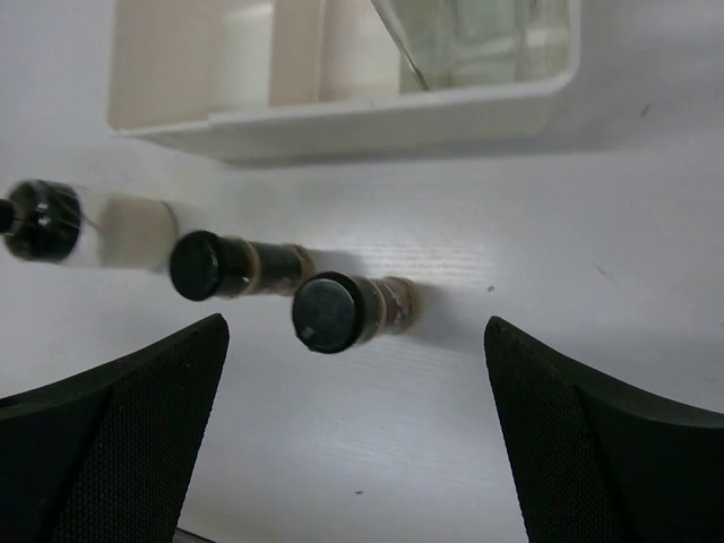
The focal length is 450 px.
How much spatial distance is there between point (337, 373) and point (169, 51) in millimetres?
277

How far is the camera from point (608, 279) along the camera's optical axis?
10.38 inches

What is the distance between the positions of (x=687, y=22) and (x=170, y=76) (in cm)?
34.8

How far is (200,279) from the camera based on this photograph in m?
0.247

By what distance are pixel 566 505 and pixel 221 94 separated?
38.6cm

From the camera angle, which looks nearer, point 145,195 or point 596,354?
point 596,354

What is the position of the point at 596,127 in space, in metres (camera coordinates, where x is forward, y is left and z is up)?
(0.269, -0.137, 0.086)

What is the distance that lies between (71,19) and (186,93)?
9.07 inches

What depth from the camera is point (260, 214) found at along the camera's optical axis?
36.0 centimetres

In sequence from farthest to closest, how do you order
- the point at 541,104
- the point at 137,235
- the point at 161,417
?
1. the point at 137,235
2. the point at 541,104
3. the point at 161,417

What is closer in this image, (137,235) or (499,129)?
(499,129)

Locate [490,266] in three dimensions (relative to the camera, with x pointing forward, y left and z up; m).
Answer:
(0.290, -0.077, 0.001)

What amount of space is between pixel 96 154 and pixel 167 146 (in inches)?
6.76

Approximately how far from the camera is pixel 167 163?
0.401m

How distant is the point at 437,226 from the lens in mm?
304

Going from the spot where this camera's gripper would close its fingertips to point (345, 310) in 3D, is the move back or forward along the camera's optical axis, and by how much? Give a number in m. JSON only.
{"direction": "forward", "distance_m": 0.063}

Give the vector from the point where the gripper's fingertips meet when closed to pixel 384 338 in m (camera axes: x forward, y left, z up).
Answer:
(0.167, -0.014, -0.031)

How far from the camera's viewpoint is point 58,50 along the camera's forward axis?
467 mm

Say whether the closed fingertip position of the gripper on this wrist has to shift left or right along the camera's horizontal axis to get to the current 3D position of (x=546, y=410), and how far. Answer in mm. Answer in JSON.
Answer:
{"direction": "right", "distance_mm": 44}

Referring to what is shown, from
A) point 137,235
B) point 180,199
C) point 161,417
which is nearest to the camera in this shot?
point 161,417

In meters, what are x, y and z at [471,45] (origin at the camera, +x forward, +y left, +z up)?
(0.296, -0.066, 0.149)

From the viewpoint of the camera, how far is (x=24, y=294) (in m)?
0.475

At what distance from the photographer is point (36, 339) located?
18.26 inches

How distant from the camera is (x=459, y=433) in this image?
0.962 ft

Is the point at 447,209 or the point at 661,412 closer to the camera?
the point at 661,412

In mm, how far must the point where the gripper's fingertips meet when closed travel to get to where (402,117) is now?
137

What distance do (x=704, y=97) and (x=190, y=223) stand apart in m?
0.378
